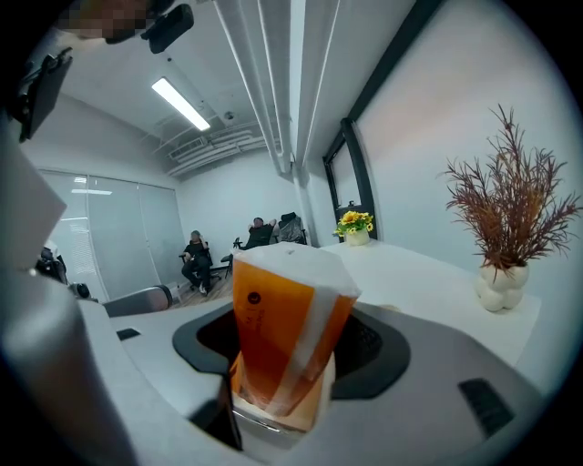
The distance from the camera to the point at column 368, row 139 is 1.0 metres.
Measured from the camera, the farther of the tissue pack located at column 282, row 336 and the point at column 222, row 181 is the point at column 222, row 181.
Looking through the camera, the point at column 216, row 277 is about 2.9 metres away.
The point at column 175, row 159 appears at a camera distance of 2.4 metres.
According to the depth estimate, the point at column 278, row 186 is 3.1 metres from the camera.
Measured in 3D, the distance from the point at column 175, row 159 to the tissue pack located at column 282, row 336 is 4.0 metres.
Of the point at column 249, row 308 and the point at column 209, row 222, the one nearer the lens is the point at column 249, row 308.
